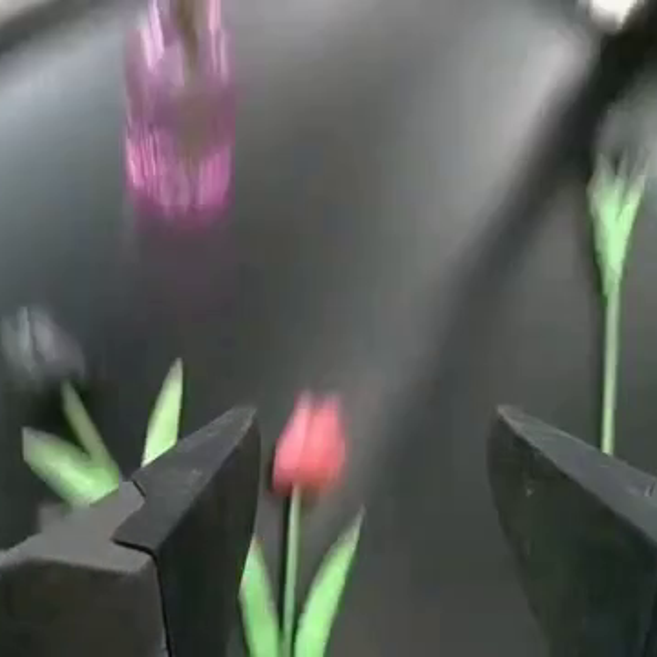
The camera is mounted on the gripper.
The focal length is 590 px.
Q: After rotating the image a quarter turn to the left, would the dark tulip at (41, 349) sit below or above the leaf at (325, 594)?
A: below
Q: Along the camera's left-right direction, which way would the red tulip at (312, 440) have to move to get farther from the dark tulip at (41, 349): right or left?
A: right
